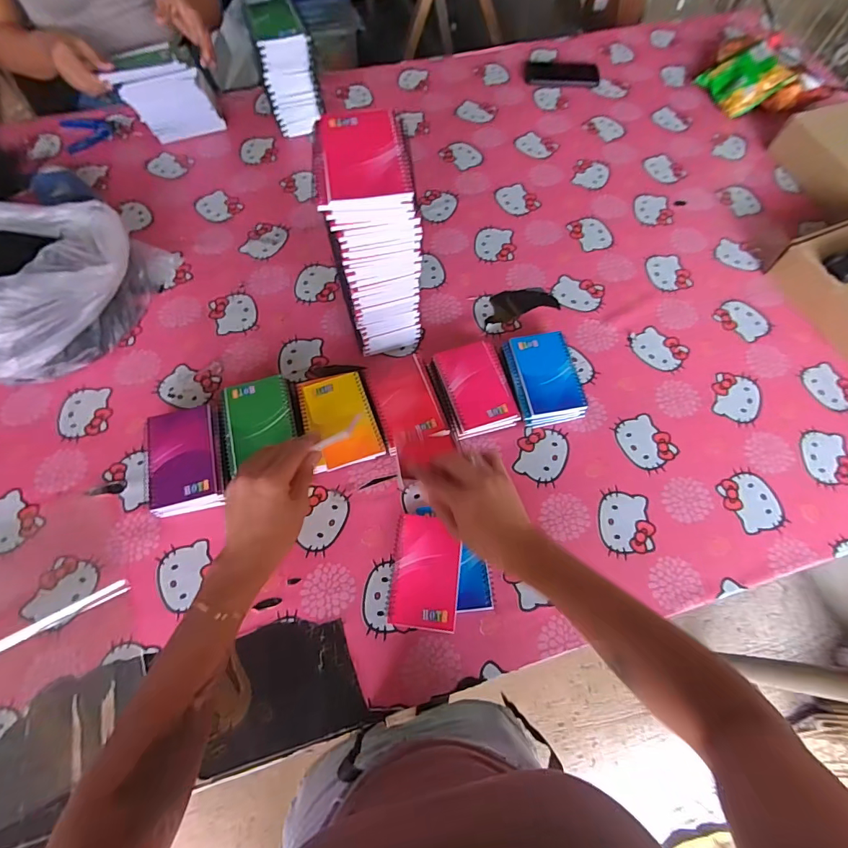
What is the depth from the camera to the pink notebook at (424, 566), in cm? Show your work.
Edge pixels: (430, 516), (421, 630)
Actual size parallel to the image plane ≈ 14.3 cm
Size in the image = √((430 - 421)² + (630 - 516)²) = 114 px
Focal length ≈ 430 px
Distance from the camera = focal length × actual size / size in the image = 430 × 14.3 / 114 = 53.9 cm
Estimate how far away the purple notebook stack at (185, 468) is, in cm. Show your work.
Edge pixels: (184, 409), (184, 514)
Actual size parallel to the image plane ≈ 14.1 cm
Size in the image = 514 - 409 = 105 px
Distance from the camera = focal length × actual size / size in the image = 430 × 14.1 / 105 = 57.7 cm
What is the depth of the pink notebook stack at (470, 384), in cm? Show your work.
Edge pixels: (458, 347), (490, 433)
Actual size parallel to the image plane ≈ 13.5 cm
Size in the image = √((490 - 458)² + (433 - 347)²) = 92 px
Distance from the camera = focal length × actual size / size in the image = 430 × 13.5 / 92 = 63.1 cm
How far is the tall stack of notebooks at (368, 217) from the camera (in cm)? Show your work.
Edge pixels: (351, 113), (394, 353)
Actual size parallel to the image plane ≈ 32.4 cm
Size in the image = √((394 - 351)² + (353 - 113)²) = 244 px
Distance from the camera = focal length × actual size / size in the image = 430 × 32.4 / 244 = 57.1 cm
